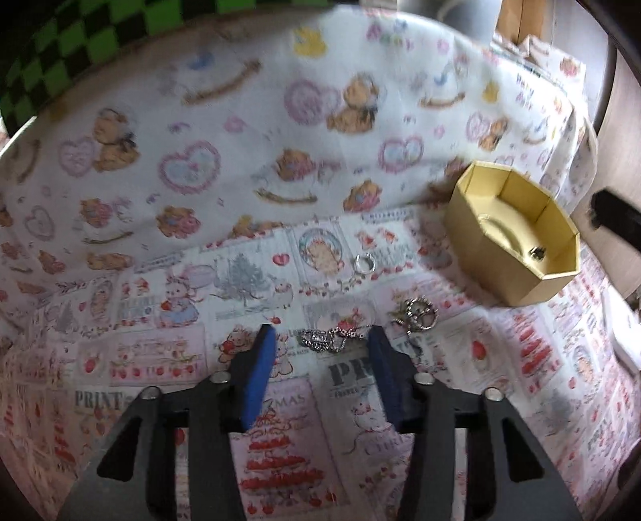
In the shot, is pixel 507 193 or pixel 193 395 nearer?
pixel 193 395

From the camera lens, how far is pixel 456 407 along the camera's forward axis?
0.062 m

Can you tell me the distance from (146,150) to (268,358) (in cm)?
12.1

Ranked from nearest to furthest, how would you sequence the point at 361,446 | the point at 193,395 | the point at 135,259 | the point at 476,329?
the point at 193,395, the point at 361,446, the point at 476,329, the point at 135,259

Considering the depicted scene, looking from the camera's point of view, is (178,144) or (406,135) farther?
(406,135)

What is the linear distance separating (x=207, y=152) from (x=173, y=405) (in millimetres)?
118

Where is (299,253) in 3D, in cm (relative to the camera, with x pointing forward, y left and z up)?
(15.9, 1.3, 0.9)

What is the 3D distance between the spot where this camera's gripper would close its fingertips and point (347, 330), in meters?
0.016

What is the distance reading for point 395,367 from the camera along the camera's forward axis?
0.084 metres

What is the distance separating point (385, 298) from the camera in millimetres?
142

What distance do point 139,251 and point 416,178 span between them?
0.215 meters

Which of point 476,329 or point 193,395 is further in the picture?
point 476,329

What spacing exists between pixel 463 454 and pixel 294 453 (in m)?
0.088

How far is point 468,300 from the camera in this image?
14.0 cm

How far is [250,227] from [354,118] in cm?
10.0

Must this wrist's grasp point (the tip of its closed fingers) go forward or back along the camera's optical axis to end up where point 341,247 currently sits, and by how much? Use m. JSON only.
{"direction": "forward", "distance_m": 0.032}

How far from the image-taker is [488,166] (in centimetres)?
17.0

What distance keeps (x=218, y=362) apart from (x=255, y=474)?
0.063m

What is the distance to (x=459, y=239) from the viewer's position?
157 mm

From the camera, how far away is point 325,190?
0.158 meters

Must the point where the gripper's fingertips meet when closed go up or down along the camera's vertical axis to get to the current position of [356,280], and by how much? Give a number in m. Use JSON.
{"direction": "up", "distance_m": 0.027}

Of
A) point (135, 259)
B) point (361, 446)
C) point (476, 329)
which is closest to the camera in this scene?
point (361, 446)

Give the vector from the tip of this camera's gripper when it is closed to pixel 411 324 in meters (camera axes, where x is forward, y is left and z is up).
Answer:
(0.001, -0.053, 0.003)

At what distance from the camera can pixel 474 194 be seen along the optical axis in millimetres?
196

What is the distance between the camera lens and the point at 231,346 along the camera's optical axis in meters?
0.122

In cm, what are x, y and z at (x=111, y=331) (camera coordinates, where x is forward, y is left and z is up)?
(11.8, 14.0, -4.3)

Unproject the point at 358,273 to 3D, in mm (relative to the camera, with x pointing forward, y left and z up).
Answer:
(152, -25, -3)
